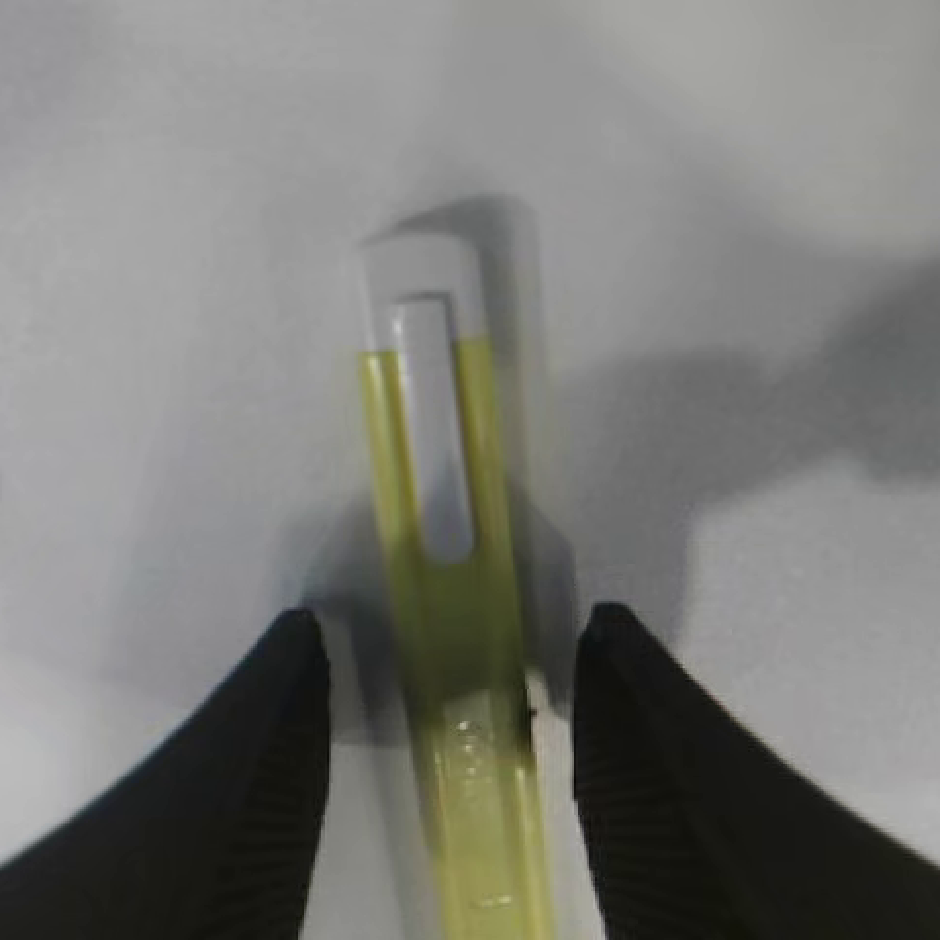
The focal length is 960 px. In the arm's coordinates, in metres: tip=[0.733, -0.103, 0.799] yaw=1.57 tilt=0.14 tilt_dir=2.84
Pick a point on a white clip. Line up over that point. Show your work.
White clip: pixel (449, 451)
Where the gripper would land: (446, 633)
Offset right in the picture ≈ 0.000 m
Offset up in the picture ≈ 0.026 m
Picture right, in the arm's axes = (cos(yaw), sin(yaw)) = (cos(1.57), sin(1.57)) = (0.001, 1.000)
Picture up, in the arm's axes = (-sin(yaw), cos(yaw)) = (-1.000, 0.001)
Move = offset right × picture right + offset up × picture up = 0.000 × (0.001, 1.000) + 0.026 × (-1.000, 0.001) = (-0.026, 0.000) m
New position = tip + move = (0.733, -0.103) + (-0.026, 0.000) = (0.707, -0.103) m
Distance to move = √((-0.026)² + 0.000²) = 0.026 m
Lined up to begin with (within 0.02 m)? 0.026 ≥ 0.02, so no
